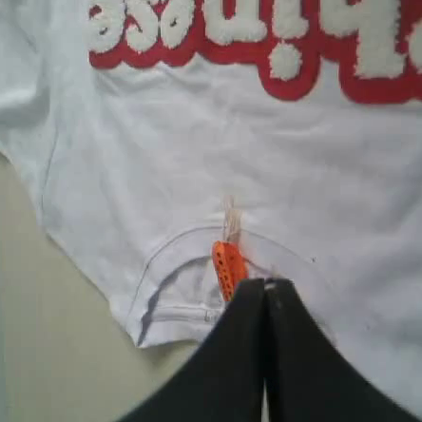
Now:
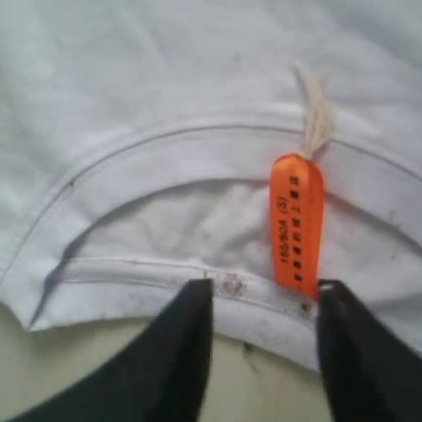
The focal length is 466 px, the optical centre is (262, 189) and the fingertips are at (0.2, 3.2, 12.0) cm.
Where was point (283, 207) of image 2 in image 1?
[219, 270]
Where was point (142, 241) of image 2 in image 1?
[179, 296]
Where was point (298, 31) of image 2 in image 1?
[218, 176]
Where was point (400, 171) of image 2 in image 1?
[272, 242]
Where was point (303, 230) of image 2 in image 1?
[230, 281]
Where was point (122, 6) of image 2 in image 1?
[155, 174]
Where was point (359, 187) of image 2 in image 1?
[257, 254]
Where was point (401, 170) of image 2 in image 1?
[272, 242]
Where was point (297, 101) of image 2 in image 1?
[222, 211]
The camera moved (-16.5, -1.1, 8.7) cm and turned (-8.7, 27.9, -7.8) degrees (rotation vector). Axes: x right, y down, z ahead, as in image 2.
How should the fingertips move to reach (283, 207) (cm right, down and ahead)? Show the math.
In image 1: (219, 270)
Lens distortion: small
With the camera's turn undone = (219, 270) rotated by (8.7, -27.9, 7.8) degrees = (-48, 180)
Shift in x = -48 − 283 = -331 px
Pixels from centre = -48 − 262 = -310 px
Depth = (focal length × move right − pixels from centre × move ahead) ÷ shift = (466 × (-16.5) − (-310) × 8.7) ÷ (-331) = (-7689 − (-2697)) ÷ (-331) = -4992 ÷ (-331) = 15.1 cm
Right of the camera = (x − centre x) × depth ÷ focal length = (283 − 262) × 15.1 ÷ 466 = 0.7 cm
Down from the camera = (y − centre y) × depth ÷ focal length = (207 − 189) × 15.1 ÷ 466 = 0.6 cm
Offset = (right, down, depth) − fingertips = (0.7, 0.6, 15.1) − (0.2, 3.2, 12.0) = (0.5, -2.6, 3.1) cm
Between the fingers? no
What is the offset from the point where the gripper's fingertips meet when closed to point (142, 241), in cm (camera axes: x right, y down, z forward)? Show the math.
In image 1: (179, 296)
Lens distortion: small
With the camera's turn undone = (179, 296) rotated by (8.7, -27.9, 7.8) degrees = (-109, 207)
Shift in x = -109 − 142 = -251 px
Pixels from centre = -109 − 262 = -371 px
Depth = (focal length × move right − pixels from centre × move ahead) ÷ shift = (466 × (-16.5) − (-371) × 8.7) ÷ (-251) = (-7689 − (-3227.7)) ÷ (-251) = -4461.3 ÷ (-251) = 17.8 cm
Right of the camera = (x − centre x) × depth ÷ focal length = (142 − 262) × 17.8 ÷ 466 = -4.6 cm
Down from the camera = (y − centre y) × depth ÷ focal length = (241 − 189) × 17.8 ÷ 466 = 2.0 cm
Offset = (right, down, depth) − fingertips = (-4.6, 2.0, 17.8) − (0.2, 3.2, 12.0) = (-4.8, -1.2, 5.8) cm
Between the fingers? no
